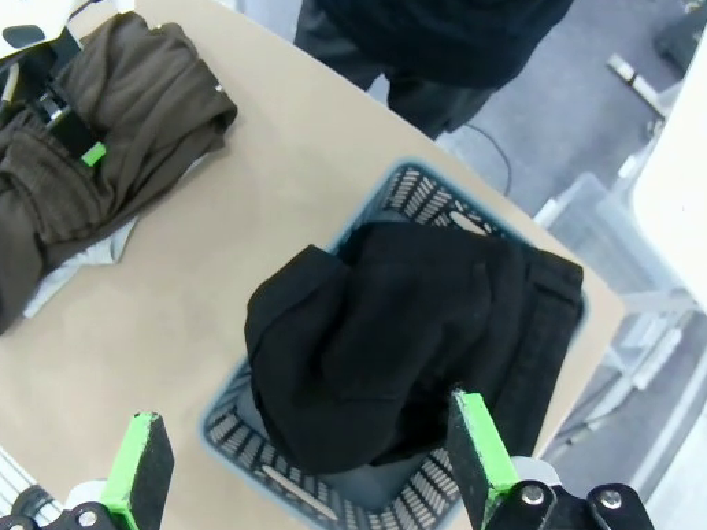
Query: What distance is the black bottoms at (399,337) from the camera at?
Result: It's 345mm away.
Query: What is the true 3D distance from pixel (191,30) to pixel (574,326)?
Result: Around 540mm.
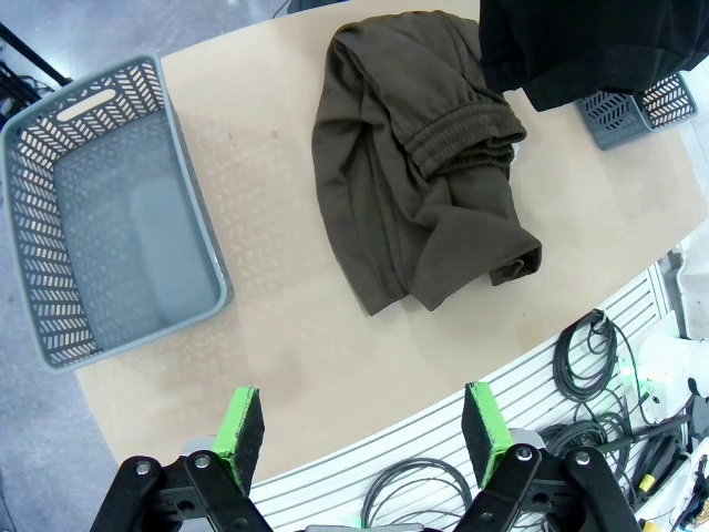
Query: What distance is pixel (70,384) from the camera at?
Result: It's 1196mm away.
Query: What is the true 3D distance from pixel (209,109) to pixel (177,298)?
Result: Around 254mm.
